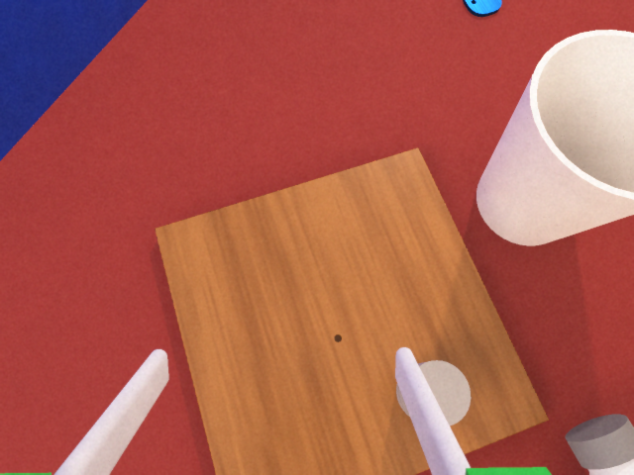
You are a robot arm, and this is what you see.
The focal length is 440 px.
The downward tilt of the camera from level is 71°.
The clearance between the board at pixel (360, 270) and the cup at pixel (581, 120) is 22 millimeters.
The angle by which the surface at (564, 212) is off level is 83°.
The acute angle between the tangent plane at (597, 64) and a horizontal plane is 82°.
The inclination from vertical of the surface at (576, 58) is 8°.
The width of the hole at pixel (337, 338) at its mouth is 4 millimeters.
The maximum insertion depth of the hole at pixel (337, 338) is 4 millimeters.
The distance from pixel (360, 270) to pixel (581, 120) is 154 millimeters.
